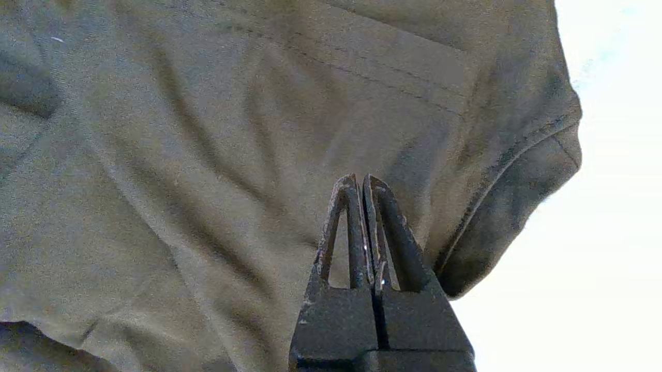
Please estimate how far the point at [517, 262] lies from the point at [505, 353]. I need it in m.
0.052
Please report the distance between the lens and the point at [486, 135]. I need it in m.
0.150
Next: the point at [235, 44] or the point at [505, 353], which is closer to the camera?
point at [235, 44]
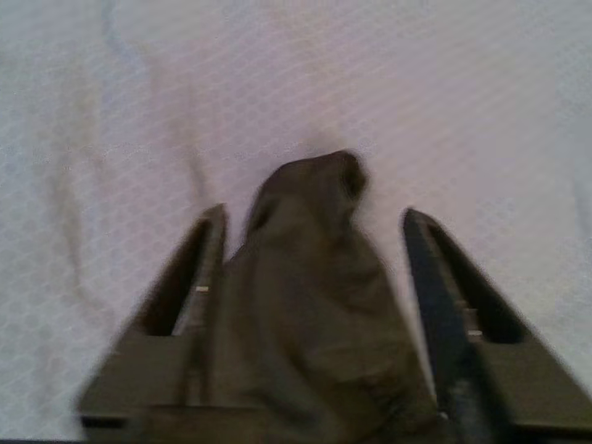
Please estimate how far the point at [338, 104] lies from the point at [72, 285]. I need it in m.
0.171
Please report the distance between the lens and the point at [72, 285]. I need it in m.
0.180
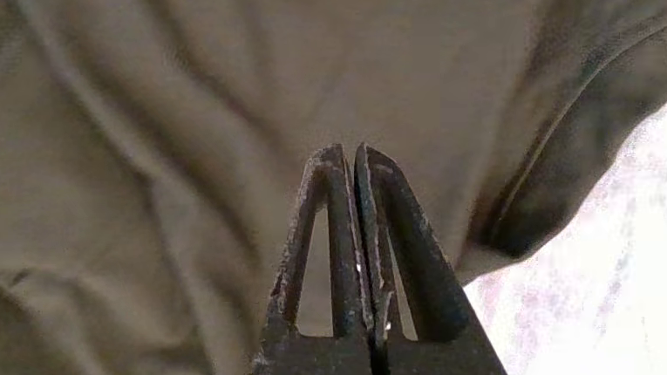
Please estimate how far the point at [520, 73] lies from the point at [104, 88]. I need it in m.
0.130
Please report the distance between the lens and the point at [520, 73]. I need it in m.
0.182
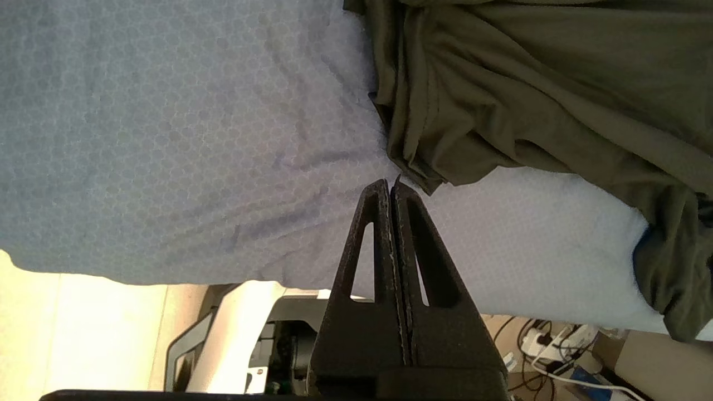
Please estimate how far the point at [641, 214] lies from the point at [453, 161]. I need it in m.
0.280
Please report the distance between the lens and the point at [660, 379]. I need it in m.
1.190
